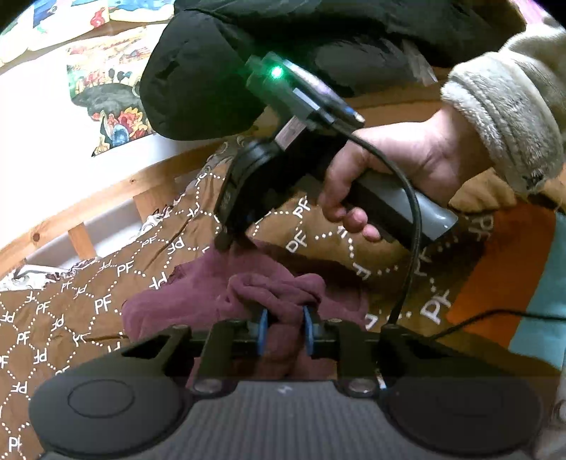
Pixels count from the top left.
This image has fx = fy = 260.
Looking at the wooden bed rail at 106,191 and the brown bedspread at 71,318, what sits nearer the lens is the brown bedspread.
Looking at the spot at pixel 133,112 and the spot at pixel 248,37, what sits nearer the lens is the spot at pixel 248,37.
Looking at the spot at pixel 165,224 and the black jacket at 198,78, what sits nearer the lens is the black jacket at 198,78.
